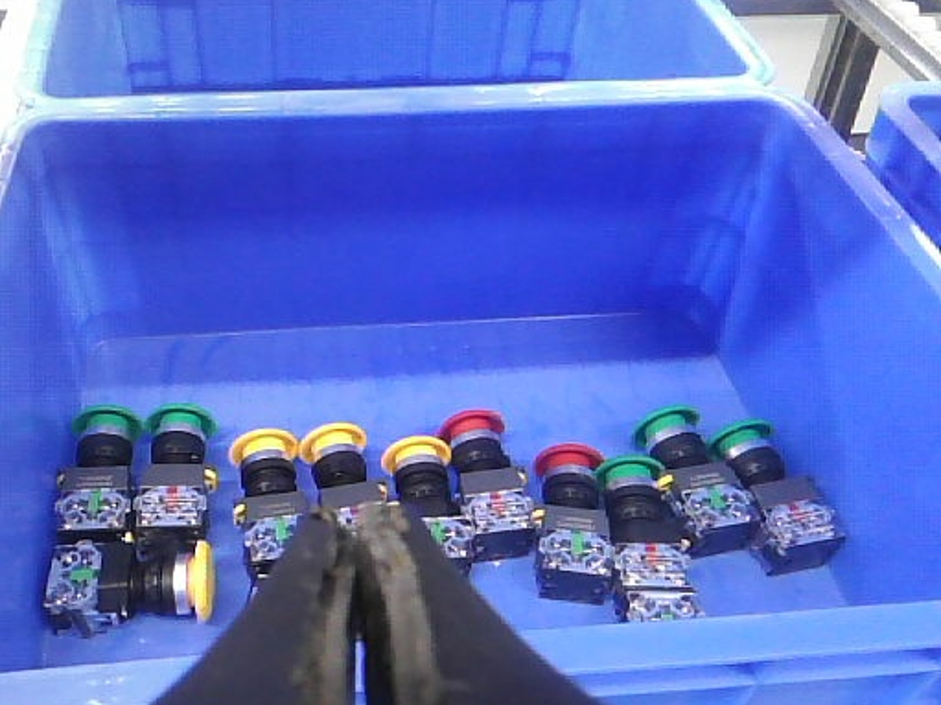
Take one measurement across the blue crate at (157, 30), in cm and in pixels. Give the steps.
True span ≈ 42.6 cm
Edges: (32, 35), (748, 35)
Span in pixels = 748 − 32 = 716 px
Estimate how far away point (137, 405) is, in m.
0.538
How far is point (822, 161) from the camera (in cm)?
45.8
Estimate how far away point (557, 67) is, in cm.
80.4
